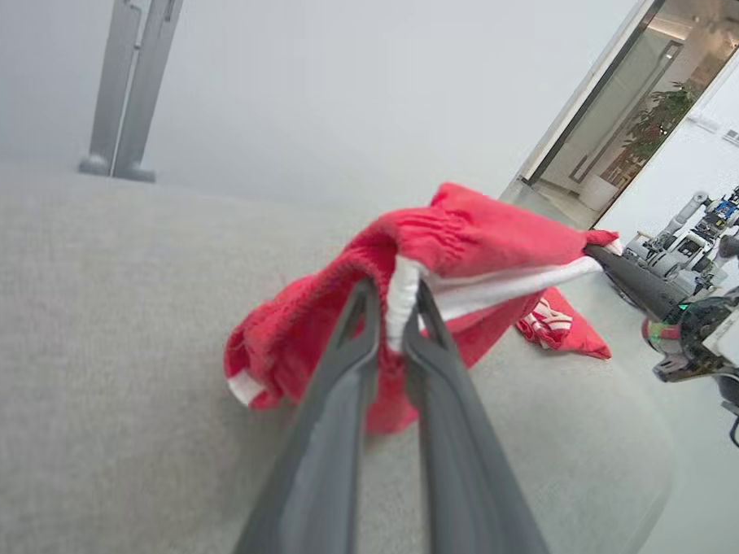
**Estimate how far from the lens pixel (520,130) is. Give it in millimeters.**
about 1049 millimeters

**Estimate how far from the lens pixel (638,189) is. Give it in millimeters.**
about 3315 millimeters

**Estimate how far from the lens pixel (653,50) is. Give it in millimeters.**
about 3569 millimeters

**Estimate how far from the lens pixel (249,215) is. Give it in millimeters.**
about 422 millimeters

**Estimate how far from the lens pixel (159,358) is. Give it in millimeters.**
about 240 millimeters

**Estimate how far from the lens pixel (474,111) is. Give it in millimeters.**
about 926 millimeters

